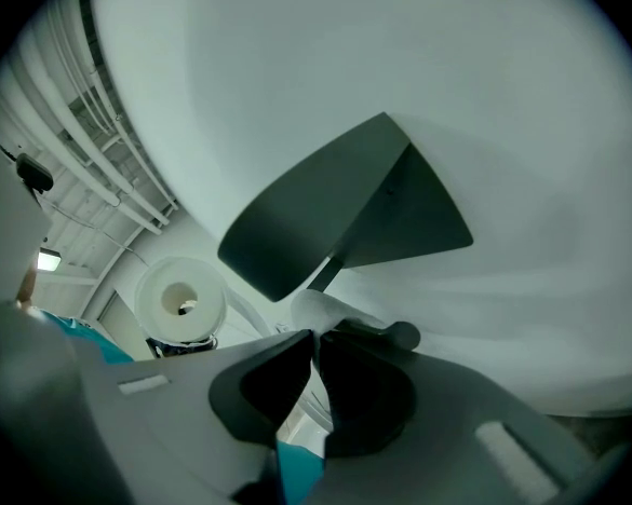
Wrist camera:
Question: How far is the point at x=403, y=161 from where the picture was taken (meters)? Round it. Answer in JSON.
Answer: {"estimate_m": 0.08}

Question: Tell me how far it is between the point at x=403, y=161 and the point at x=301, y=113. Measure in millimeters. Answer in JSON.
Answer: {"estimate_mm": 78}

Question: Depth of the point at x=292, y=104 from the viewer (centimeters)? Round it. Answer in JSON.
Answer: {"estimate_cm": 9}

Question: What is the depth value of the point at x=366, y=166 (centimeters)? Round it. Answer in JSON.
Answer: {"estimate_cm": 6}

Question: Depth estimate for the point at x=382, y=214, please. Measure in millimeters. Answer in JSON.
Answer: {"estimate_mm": 123}

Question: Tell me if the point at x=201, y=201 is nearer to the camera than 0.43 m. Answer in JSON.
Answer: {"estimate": false}

